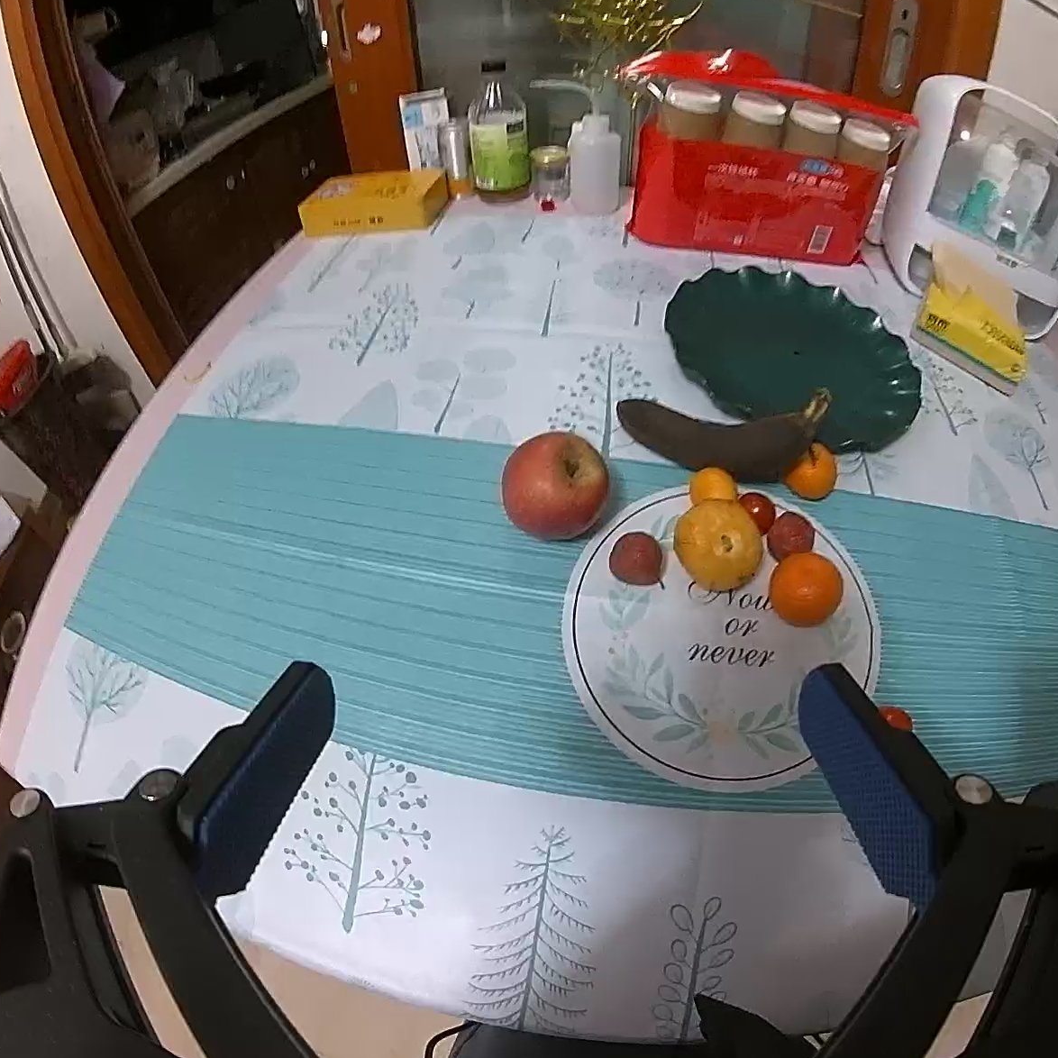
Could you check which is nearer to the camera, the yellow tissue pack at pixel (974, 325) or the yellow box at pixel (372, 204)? the yellow tissue pack
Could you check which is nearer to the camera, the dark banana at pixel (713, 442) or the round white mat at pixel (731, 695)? the round white mat
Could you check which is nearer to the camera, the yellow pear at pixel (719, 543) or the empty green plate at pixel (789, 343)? the yellow pear
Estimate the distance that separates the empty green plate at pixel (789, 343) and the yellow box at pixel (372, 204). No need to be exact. approximately 519 millimetres
